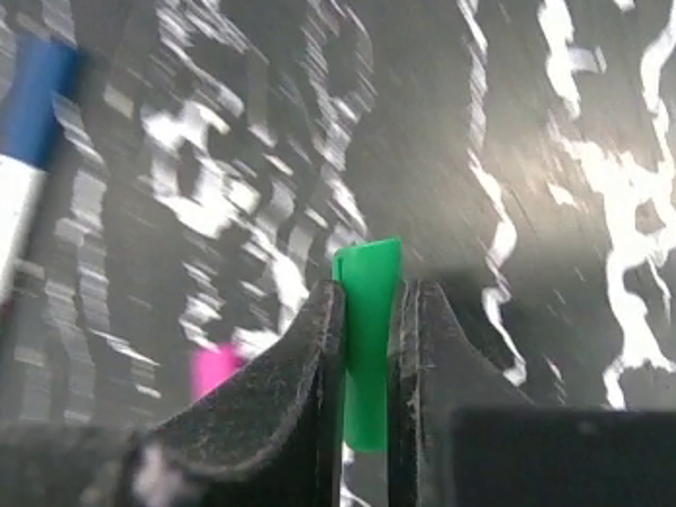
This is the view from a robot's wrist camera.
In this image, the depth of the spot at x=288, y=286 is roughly 24.0 cm.
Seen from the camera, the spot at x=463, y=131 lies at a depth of 22.4 cm.
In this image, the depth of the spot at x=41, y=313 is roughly 26.5 cm.
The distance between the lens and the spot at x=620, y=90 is 21.1 cm.
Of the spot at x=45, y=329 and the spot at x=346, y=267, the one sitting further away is the spot at x=45, y=329.
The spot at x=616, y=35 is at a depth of 21.1 cm.
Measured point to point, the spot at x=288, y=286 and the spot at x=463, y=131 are 7.2 cm apart.
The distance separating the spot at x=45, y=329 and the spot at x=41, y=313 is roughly 0.5 cm.
